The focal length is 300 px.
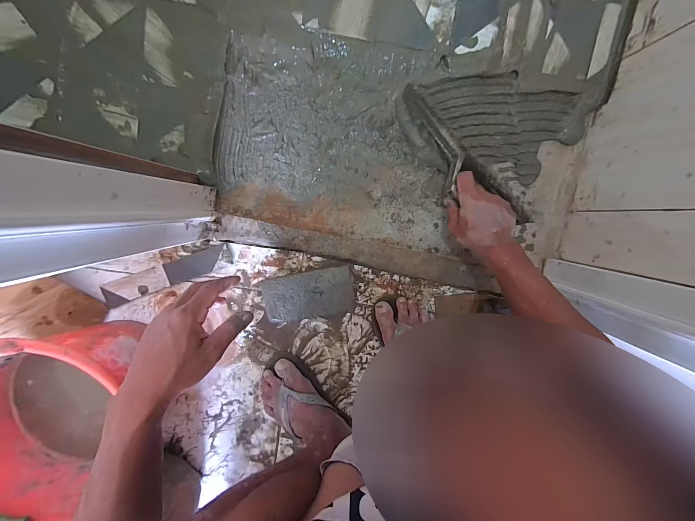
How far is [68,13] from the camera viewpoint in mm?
474

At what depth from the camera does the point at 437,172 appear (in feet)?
1.788

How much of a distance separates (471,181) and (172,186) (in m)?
0.432

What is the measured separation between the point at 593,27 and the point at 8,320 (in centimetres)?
109.9

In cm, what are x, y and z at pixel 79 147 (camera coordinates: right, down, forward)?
(-25.5, -10.8, 28.3)

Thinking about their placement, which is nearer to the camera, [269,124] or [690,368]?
[690,368]

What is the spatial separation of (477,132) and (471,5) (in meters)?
0.205

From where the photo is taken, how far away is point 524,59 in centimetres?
51.4

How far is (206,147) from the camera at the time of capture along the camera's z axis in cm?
51.5

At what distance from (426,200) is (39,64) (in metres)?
0.683

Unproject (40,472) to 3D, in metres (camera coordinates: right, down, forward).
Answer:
(-0.478, 0.330, 0.461)

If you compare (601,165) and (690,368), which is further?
(601,165)

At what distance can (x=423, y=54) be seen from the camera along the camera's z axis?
19.96 inches

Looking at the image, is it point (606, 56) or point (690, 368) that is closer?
point (690, 368)

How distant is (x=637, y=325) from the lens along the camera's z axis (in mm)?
390

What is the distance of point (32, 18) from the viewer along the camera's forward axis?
1.569 feet

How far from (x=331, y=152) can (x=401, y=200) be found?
0.154 meters

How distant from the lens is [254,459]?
24.91 inches

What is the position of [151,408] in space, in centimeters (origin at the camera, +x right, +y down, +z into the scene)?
(-19.3, 14.6, 29.2)

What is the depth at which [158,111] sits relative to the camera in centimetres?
50.2

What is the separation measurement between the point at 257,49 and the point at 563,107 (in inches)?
21.46
